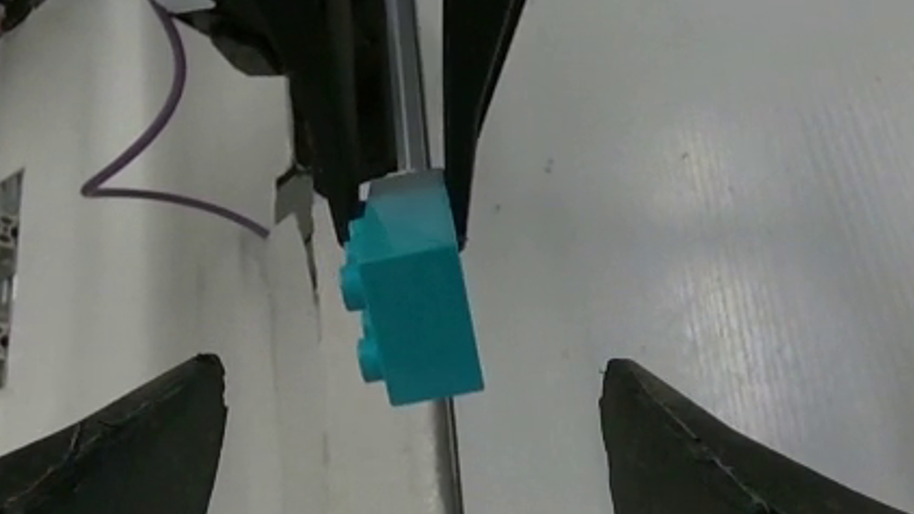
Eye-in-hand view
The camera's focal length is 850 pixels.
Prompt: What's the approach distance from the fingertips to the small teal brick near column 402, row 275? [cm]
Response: Approx. 2.0 cm

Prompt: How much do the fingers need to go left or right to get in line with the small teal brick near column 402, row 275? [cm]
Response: Left: 0.2 cm

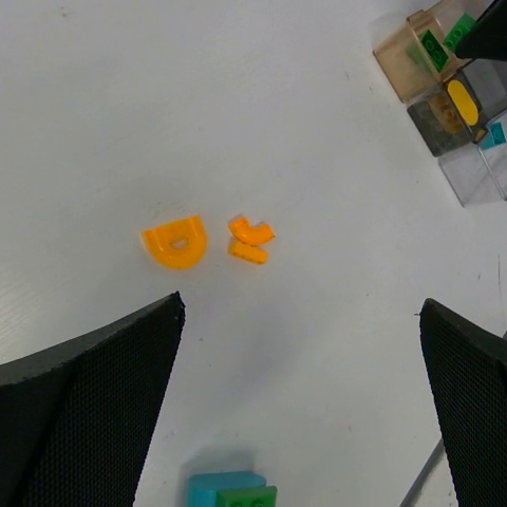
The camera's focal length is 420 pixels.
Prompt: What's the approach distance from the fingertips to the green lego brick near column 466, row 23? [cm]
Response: Approx. 40.0 cm

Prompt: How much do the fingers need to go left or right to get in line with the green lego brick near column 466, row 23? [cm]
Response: Right: 16.5 cm

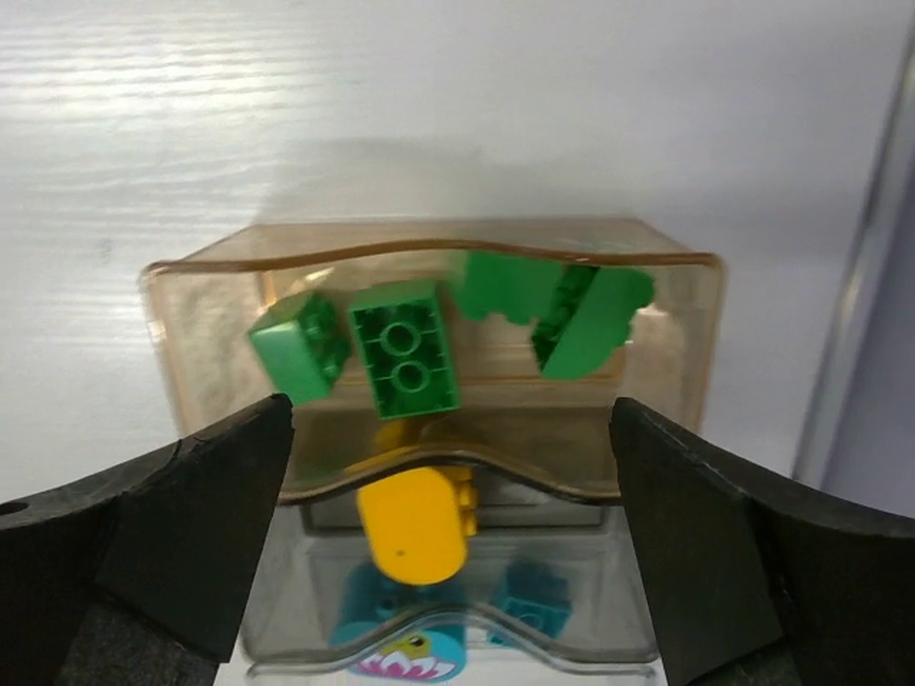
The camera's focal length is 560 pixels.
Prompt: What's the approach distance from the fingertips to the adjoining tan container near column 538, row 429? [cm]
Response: Approx. 4.3 cm

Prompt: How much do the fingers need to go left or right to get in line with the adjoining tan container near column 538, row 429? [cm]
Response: Right: 3.4 cm

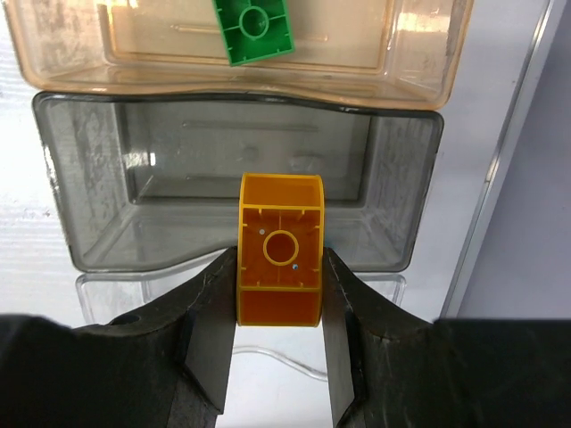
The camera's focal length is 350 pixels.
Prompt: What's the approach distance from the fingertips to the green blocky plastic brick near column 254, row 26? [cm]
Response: Approx. 8.6 cm

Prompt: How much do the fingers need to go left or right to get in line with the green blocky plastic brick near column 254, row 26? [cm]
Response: Left: 1.3 cm

